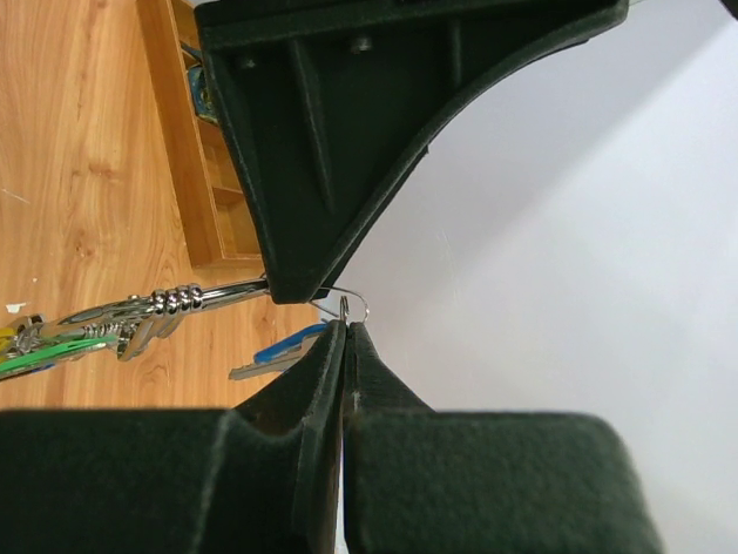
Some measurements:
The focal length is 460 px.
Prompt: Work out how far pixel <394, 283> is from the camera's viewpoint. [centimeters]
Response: About 79.0 centimeters

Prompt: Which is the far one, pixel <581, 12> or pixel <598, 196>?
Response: Pixel <598, 196>

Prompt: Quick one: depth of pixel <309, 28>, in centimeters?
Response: About 10.7 centimeters

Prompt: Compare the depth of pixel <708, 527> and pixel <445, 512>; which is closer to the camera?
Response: Pixel <445, 512>

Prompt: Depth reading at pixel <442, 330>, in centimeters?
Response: About 73.2 centimeters

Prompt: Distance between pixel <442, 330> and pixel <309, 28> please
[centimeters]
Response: About 65.5 centimeters

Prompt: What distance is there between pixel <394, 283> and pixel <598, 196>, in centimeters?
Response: About 34.8 centimeters

